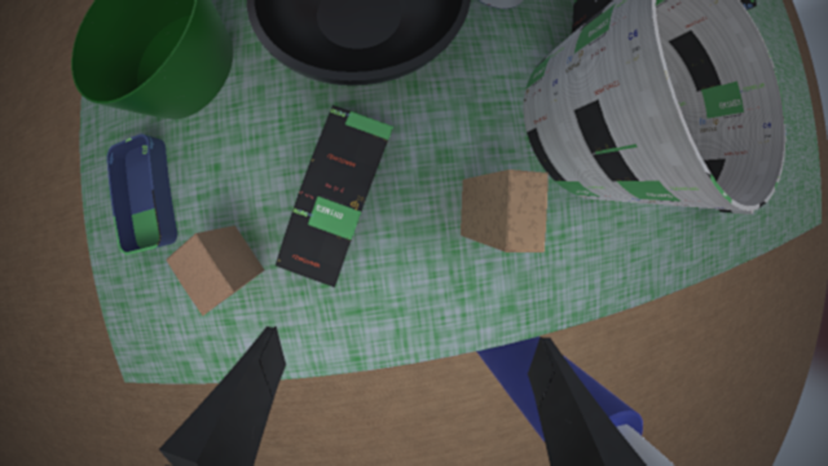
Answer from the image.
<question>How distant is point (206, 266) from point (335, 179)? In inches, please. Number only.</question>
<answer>3.4</answer>
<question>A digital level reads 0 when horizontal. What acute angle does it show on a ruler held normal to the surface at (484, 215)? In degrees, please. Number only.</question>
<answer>0</answer>
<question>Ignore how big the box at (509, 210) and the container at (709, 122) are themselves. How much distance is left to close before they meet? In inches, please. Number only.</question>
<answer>1.5</answer>
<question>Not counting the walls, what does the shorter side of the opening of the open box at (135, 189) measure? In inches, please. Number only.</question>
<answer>1.5</answer>
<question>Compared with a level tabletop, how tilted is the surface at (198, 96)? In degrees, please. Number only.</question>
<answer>84</answer>
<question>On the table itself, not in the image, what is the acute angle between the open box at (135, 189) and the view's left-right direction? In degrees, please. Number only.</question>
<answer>80</answer>
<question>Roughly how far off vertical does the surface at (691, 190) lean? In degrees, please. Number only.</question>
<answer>1</answer>
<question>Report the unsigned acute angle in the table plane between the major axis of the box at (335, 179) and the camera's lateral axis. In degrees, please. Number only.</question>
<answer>70</answer>
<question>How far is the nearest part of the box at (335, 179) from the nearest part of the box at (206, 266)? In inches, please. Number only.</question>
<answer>0.6</answer>
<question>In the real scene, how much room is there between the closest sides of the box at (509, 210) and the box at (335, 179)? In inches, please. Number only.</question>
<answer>2.2</answer>
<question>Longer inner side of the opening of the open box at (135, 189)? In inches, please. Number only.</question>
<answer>2.9</answer>
